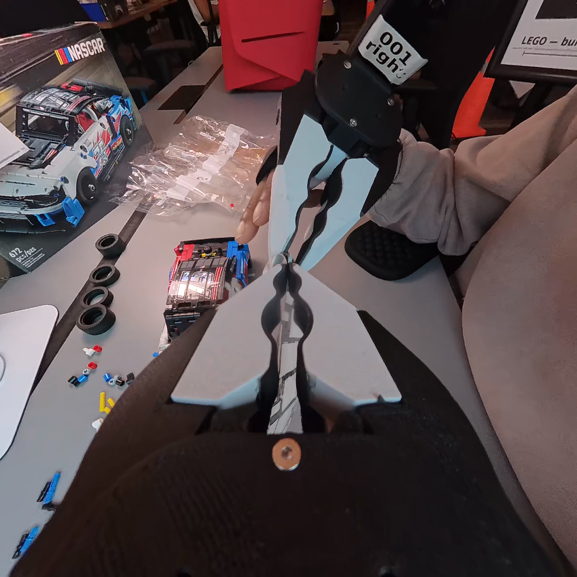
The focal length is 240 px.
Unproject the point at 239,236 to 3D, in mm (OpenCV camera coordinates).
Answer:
(-37, -39, 184)

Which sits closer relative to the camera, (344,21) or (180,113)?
(180,113)

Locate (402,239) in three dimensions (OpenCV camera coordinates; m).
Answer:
(0.194, -0.084, 0.412)

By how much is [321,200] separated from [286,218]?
0.205 feet

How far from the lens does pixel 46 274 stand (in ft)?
1.431

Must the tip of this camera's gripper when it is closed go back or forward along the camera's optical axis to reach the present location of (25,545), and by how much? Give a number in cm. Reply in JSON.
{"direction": "forward", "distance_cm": 7.6}

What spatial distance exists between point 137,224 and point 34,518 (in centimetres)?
45.7

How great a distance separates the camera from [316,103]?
16.1 centimetres

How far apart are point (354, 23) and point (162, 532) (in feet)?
16.471

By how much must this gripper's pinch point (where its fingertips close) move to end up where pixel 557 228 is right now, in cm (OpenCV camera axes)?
(25.5, -4.2, 7.7)

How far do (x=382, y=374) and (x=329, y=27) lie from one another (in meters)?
3.437

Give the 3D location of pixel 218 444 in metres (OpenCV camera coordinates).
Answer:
(-0.015, 0.033, 0.052)

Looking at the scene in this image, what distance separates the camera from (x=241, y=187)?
1.669ft

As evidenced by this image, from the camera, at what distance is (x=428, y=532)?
0.133 ft

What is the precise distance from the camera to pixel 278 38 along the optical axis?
2.335 ft

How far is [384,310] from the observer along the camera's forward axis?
1.191 ft

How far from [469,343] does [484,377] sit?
0.139 ft

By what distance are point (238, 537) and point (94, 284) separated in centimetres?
48.9

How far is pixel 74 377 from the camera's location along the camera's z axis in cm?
31.7

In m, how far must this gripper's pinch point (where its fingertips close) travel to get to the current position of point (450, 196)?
0.285

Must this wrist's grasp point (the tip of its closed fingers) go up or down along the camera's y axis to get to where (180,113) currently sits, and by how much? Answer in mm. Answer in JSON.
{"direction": "up", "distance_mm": 544}

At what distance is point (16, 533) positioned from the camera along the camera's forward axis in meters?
0.236

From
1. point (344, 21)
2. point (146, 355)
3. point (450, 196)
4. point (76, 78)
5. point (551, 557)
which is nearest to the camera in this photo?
point (551, 557)

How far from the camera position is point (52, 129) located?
410mm

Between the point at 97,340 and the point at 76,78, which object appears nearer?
the point at 97,340

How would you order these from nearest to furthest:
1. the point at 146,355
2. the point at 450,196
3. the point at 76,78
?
the point at 450,196, the point at 146,355, the point at 76,78

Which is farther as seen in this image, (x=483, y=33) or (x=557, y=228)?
(x=483, y=33)
